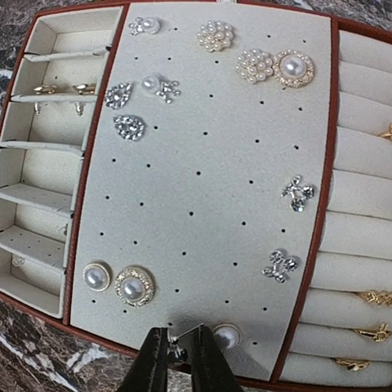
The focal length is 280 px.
The z-distance from the camera to the seated pearl stud located at [225, 335] is ninety-three millimetres.
The camera's distance to the tiny silvery stud located at [179, 344] comes out to eighty millimetres.
The range from the camera to the surface at [119, 72] is one hundred four millimetres.
The distance from the camera to the surface at [348, 96] is ninety-one millimetres.
Measured from the camera, the surface at [217, 31] is ninety-three millimetres away.
